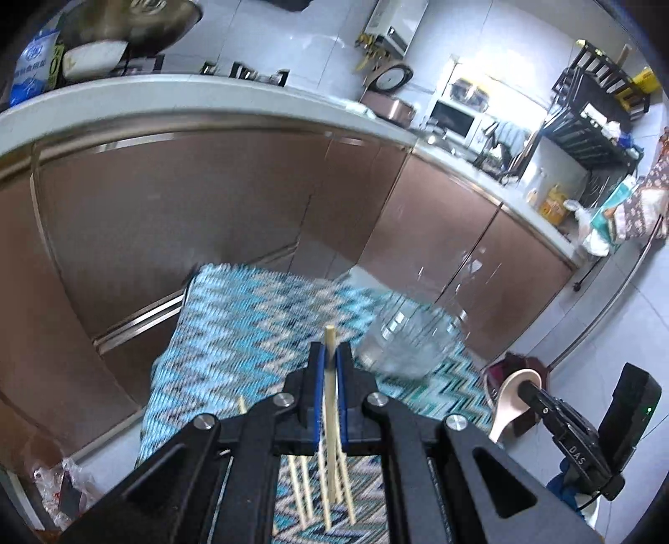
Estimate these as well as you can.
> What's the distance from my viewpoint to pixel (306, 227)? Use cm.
70.4 centimetres
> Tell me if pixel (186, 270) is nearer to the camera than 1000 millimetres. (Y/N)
Y
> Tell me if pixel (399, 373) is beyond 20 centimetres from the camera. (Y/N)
Y
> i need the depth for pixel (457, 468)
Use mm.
50 millimetres
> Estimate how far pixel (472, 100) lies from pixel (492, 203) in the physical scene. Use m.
0.822 metres
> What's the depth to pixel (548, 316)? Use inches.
31.6 inches
